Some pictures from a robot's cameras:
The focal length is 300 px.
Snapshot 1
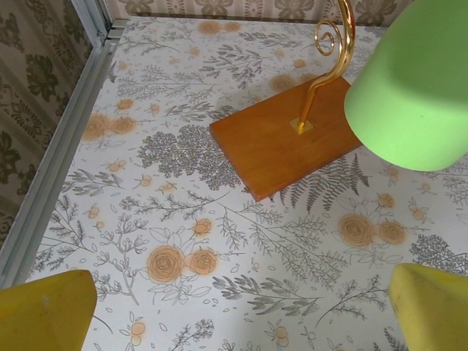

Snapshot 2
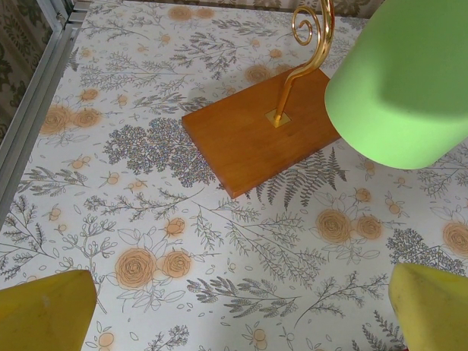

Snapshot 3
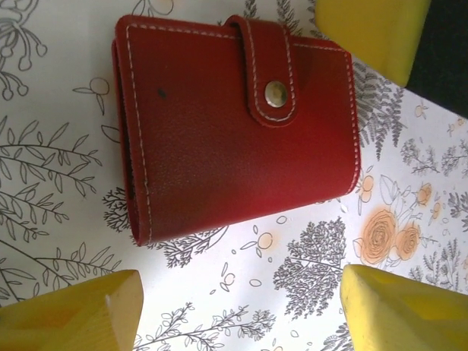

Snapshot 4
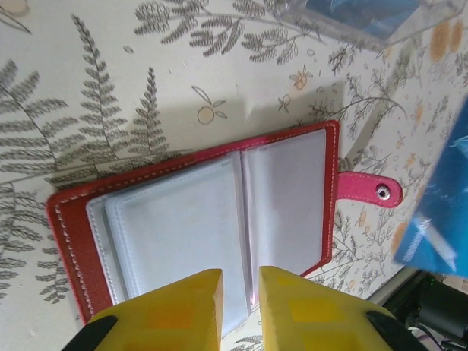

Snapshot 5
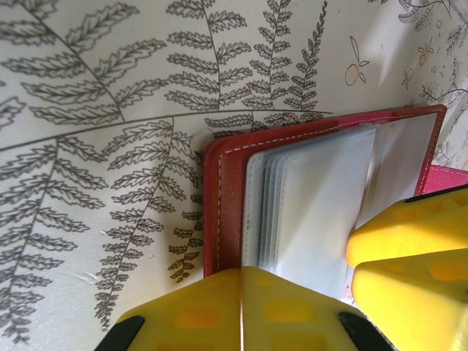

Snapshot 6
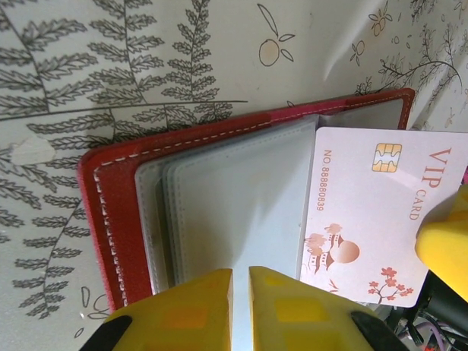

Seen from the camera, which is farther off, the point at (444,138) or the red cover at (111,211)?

The point at (444,138) is farther.

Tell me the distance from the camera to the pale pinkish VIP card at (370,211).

I'd estimate 116 mm.

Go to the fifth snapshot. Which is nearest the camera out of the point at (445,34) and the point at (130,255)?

The point at (130,255) is nearer the lens.

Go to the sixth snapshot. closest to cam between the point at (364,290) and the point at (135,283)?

The point at (135,283) is nearer the lens.

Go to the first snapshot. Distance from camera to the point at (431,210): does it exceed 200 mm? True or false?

True

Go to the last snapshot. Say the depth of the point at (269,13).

Approximately 85 mm.

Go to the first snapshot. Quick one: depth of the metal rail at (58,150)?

Roughly 411 mm.

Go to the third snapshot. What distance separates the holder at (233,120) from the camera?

103 mm, roughly.

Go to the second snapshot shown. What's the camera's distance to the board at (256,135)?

Around 361 mm.

